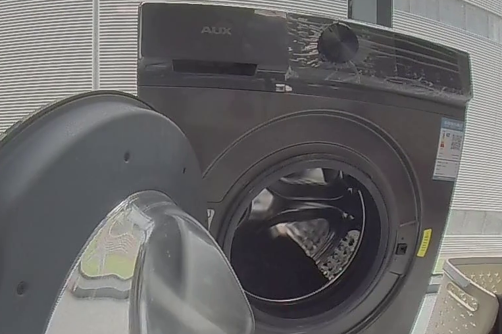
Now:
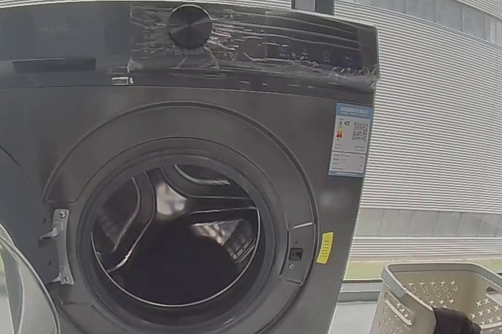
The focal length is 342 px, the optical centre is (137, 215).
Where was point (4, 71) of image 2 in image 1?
[161, 70]
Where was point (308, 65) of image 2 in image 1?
[424, 84]
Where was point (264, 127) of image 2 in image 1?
[389, 137]
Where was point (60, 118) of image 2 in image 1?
[216, 119]
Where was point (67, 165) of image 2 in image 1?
[217, 166]
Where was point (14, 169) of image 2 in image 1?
[196, 169]
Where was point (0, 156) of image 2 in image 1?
[192, 155]
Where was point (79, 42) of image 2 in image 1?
[241, 47]
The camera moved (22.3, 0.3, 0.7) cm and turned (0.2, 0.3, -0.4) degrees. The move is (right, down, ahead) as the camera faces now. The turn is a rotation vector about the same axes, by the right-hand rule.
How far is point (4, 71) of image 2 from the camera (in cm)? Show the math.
Same point in image 1: (161, 70)
Lens distortion: too large to triangulate
Depth ≈ 45.5 cm
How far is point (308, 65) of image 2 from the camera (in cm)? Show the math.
Same point in image 1: (424, 84)
Lens distortion: too large to triangulate
Depth ≈ 42.4 cm
